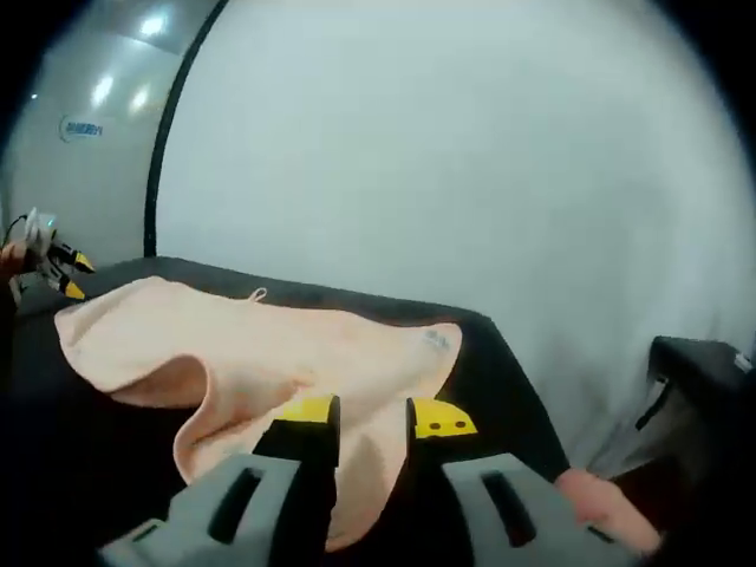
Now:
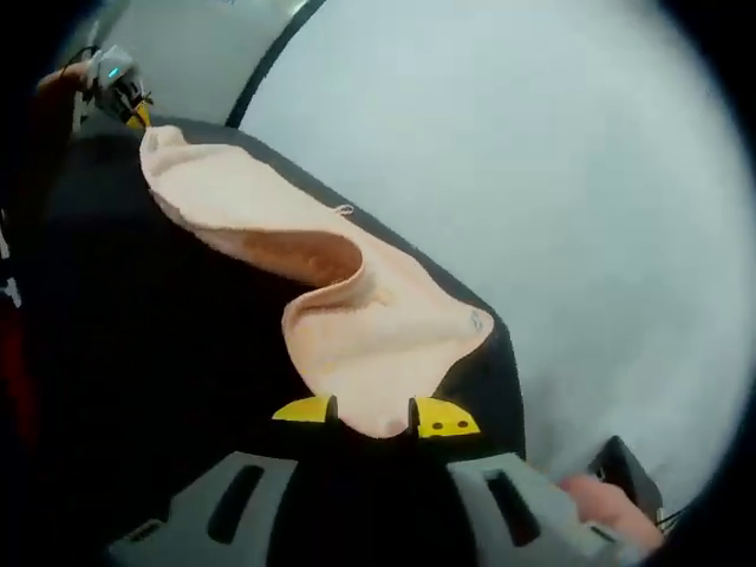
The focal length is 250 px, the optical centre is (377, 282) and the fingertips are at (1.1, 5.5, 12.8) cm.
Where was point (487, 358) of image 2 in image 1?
[469, 363]
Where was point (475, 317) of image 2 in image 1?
[432, 337]
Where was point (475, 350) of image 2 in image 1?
[449, 368]
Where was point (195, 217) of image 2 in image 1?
[101, 384]
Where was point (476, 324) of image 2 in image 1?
[435, 345]
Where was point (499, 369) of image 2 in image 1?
[488, 363]
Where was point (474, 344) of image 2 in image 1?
[446, 367]
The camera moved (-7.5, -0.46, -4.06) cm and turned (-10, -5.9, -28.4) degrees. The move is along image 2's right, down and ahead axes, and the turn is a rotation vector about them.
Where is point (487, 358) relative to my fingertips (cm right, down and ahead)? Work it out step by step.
Same point in image 1: (469, 363)
Lens distortion: too large to triangulate
Depth ~ 32.4 cm
Right of the camera ~ 15.9 cm
Down from the camera ~ 11.0 cm
Offset = (right, down, depth) - fingertips = (15.9, 11.0, 32.4) - (1.1, 5.5, 12.8) = (14.8, 5.5, 19.6) cm
Is that point where the fingertips would close? no
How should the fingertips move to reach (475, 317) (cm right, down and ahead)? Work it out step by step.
Same point in image 1: (432, 337)
Lens distortion: too large to triangulate
Depth ~ 34.1 cm
Right of the camera ~ 14.3 cm
Down from the camera ~ 5.0 cm
Offset = (right, down, depth) - fingertips = (14.3, 5.0, 34.1) - (1.1, 5.5, 12.8) = (13.2, -0.5, 21.3) cm
Is that point where the fingertips would close? no
